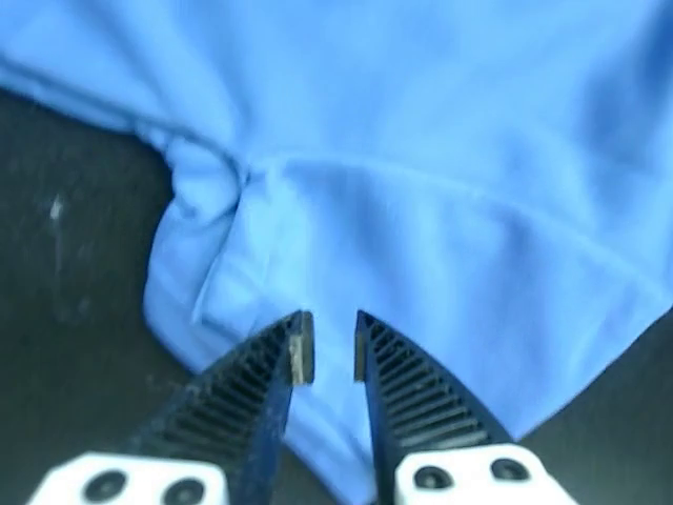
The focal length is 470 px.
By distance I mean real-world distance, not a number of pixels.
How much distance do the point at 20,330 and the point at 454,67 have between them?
158 millimetres

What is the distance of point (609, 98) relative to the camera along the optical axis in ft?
0.478

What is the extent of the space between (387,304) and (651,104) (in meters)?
0.102

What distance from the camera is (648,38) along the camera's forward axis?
14.4cm

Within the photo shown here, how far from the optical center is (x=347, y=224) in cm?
14.5

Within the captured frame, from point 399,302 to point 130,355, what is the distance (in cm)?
8.9

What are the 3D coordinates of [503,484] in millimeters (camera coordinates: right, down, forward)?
(24, 36, 74)

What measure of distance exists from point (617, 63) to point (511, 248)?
6.4 centimetres

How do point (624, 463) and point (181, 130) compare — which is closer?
point (181, 130)

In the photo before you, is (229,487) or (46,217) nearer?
(229,487)

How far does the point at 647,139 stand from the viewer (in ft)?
0.483

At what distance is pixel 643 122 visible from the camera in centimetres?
14.7

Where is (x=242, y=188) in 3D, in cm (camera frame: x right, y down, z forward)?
(-3.0, -1.9, 13.7)

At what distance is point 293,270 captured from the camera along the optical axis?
0.143m

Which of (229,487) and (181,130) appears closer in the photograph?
(229,487)

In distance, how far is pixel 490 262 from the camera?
0.150m

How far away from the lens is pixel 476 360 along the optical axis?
0.153 meters

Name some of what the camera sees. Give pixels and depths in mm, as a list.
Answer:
- bunched sleeve (226, 264): 137 mm
